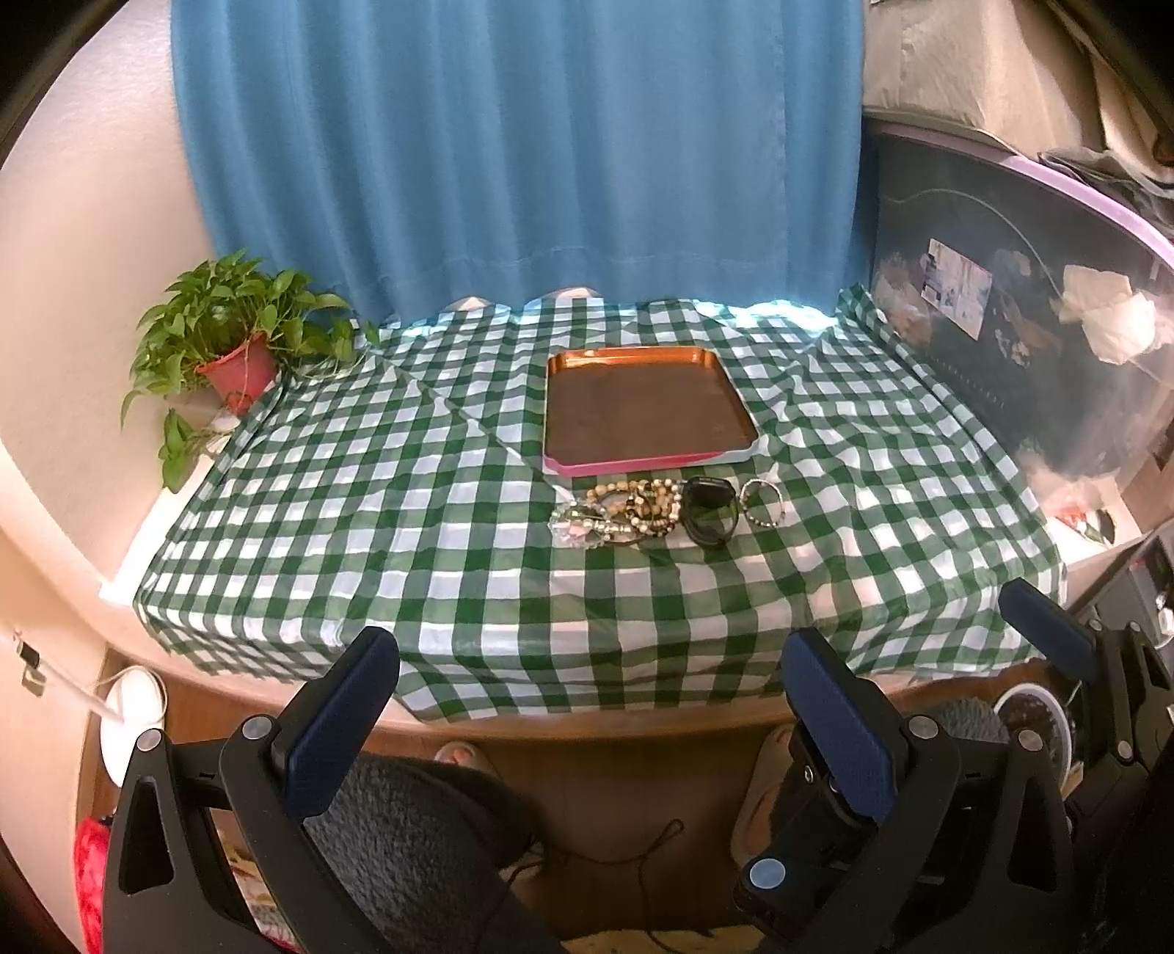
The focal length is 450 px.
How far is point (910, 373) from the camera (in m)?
0.601
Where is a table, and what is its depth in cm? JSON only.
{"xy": [456, 529], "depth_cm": 45.0}
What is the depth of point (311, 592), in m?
0.402
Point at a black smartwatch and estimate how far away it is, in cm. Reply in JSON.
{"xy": [709, 511], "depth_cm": 44.8}
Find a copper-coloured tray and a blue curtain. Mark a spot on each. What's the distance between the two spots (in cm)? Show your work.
Copper-coloured tray: at (650, 459), depth ≈ 48.2 cm
Blue curtain: at (514, 147), depth ≈ 56.9 cm
Difference in the image plane ≈ 56.2 cm
Depth difference = 56.9 - 48.2 = 8.7 cm
Distance = √(difference in the image plane² + depth difference²) = √(56.2² + 8.7²) = 56.9 cm
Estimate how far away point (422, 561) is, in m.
0.425
